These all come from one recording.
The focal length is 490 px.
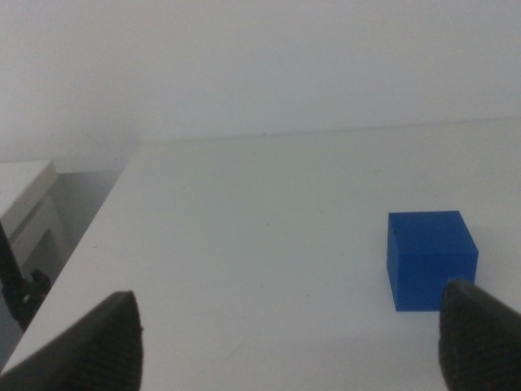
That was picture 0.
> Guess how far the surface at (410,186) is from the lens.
Maybe 48.3 centimeters.
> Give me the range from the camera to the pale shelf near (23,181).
Estimated at 58.1 centimeters.
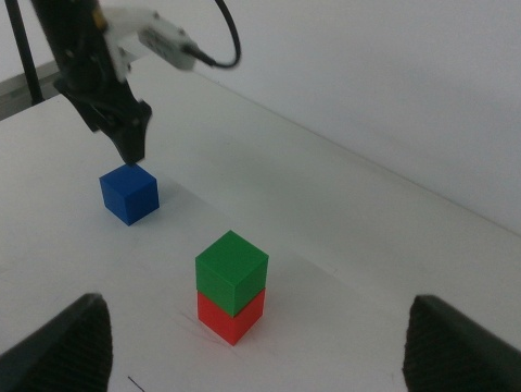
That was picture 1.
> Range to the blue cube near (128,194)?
Roughly 57.6 centimeters.
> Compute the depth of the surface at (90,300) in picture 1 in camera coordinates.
The camera is 10.8 centimeters from the surface at (90,300) in picture 1.
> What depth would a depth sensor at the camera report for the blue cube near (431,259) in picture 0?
The blue cube near (431,259) in picture 0 sits about 30.4 centimeters away.
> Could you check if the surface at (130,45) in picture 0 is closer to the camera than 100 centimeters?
yes
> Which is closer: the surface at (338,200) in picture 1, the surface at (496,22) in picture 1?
The closer one is the surface at (496,22) in picture 1.
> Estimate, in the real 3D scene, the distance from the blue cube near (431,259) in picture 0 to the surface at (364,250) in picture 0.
approx 10.0 centimeters
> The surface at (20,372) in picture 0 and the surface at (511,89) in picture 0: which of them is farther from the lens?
The surface at (511,89) in picture 0 is the more distant one.
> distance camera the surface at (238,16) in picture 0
That's 56.6 centimeters.
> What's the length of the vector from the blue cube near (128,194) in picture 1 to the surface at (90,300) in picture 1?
Close to 48.4 centimeters.
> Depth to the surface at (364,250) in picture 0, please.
40.1 centimeters.
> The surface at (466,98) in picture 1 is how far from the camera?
About 61.6 centimeters.
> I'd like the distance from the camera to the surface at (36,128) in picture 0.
The depth is 65.5 centimeters.
